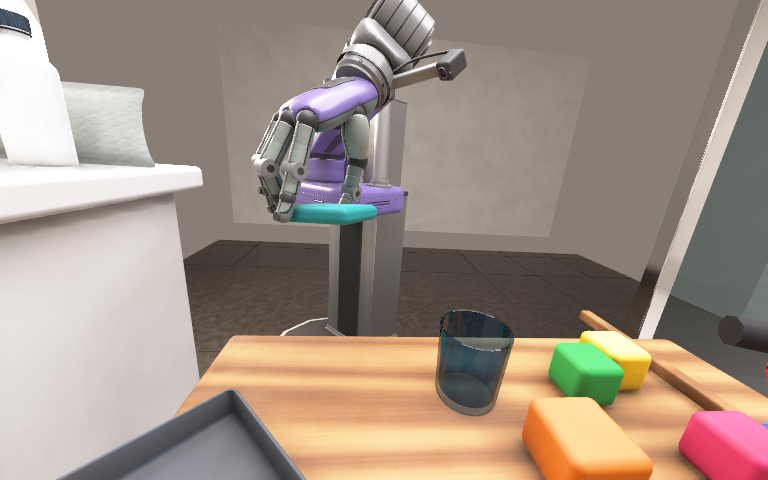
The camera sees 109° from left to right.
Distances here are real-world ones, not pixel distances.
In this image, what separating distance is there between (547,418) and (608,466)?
0.04 metres

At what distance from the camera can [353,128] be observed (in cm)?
26.4

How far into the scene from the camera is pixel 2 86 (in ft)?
1.15

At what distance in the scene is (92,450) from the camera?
1.391 ft

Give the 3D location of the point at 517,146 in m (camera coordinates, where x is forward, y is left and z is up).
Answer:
(4.139, -1.996, 1.398)

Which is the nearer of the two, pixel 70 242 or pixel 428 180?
pixel 70 242

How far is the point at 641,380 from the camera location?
0.30 m

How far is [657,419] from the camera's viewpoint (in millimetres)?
278

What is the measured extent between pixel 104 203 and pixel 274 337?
0.32 meters

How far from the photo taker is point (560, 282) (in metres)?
2.73

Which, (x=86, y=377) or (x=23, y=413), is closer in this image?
(x=23, y=413)

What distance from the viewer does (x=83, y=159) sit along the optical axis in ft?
1.60

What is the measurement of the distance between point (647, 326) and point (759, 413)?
83.3cm

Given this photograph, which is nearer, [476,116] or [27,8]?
[27,8]

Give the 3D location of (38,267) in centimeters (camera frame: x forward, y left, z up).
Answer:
(34.1, 42.6, -3.4)

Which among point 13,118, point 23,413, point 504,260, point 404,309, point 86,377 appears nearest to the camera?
point 23,413

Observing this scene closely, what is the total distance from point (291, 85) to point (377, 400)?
423.8cm

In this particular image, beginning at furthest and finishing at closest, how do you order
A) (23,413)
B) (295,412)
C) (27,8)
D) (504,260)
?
1. (504,260)
2. (27,8)
3. (23,413)
4. (295,412)

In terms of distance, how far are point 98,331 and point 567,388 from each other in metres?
0.65

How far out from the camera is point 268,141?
23.3 cm

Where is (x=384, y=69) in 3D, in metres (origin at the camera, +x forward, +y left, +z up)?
(0.278, -0.001, 0.171)

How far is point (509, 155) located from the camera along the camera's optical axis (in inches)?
164.03

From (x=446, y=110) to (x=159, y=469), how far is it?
4349 mm
